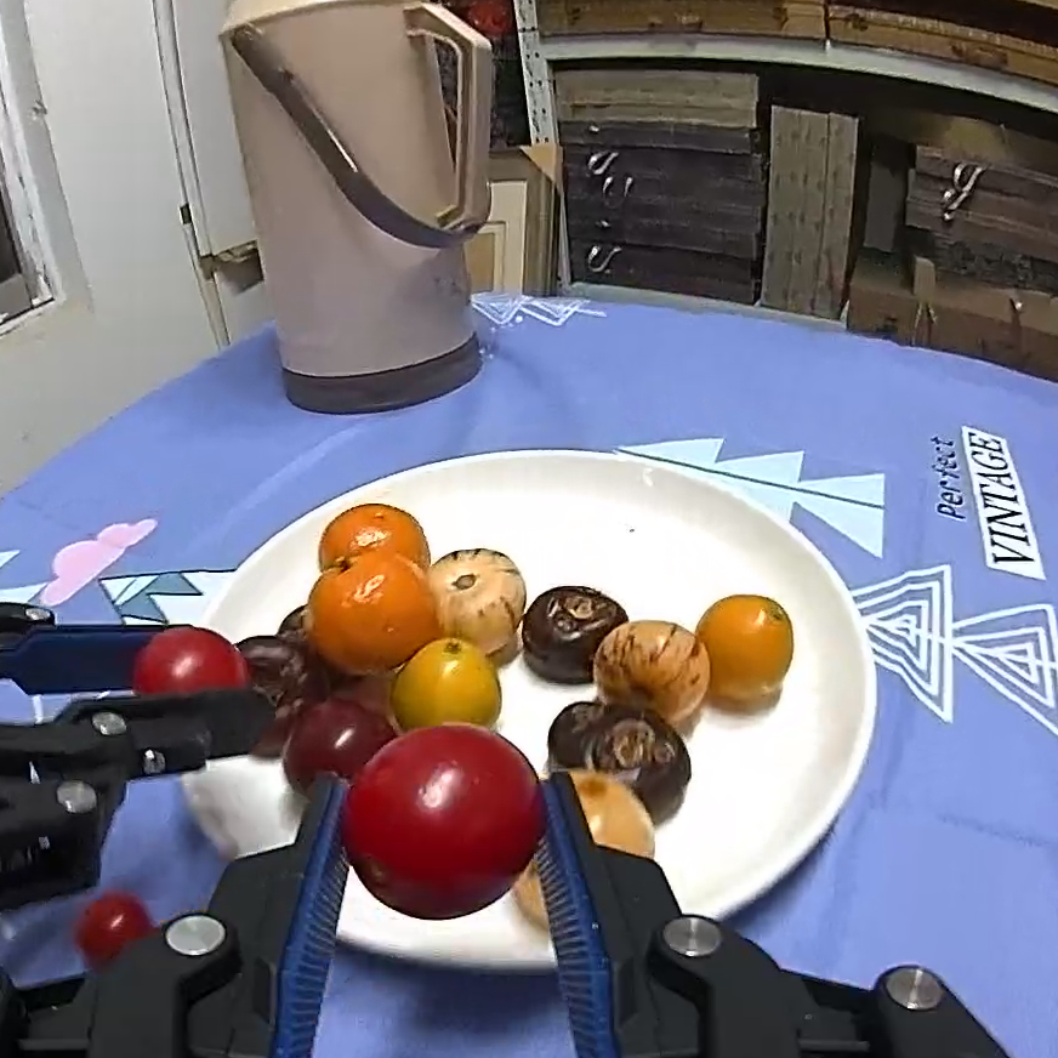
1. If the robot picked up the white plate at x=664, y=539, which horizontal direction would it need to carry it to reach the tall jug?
left
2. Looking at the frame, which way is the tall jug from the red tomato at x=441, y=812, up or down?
up
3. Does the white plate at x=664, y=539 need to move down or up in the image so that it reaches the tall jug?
up
